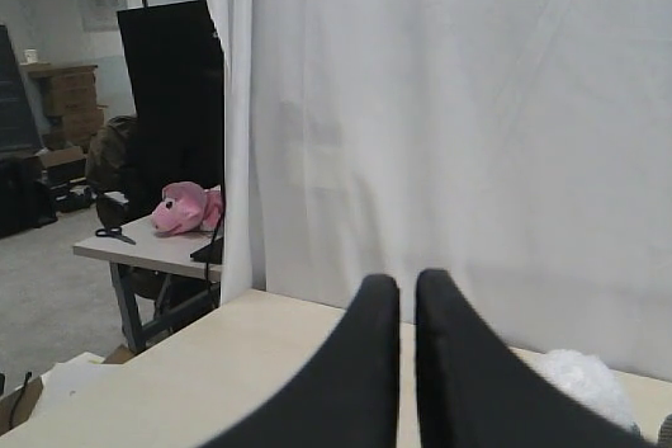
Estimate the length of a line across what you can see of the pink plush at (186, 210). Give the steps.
True span: about 13.2 cm
Edges: (186, 182), (186, 232)
Span in the image = 232 - 182 = 50 px
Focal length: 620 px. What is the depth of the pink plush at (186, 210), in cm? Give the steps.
Depth = focal length * true span / span in the image = 620 * 13.2 / 50 = 163.7 cm
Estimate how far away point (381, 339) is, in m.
0.089
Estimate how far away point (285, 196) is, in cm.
106.1
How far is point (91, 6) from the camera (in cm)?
479.0
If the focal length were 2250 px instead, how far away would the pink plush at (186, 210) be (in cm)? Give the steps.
Depth = focal length * true span / span in the image = 2250 * 13.2 / 50 = 594.0 cm
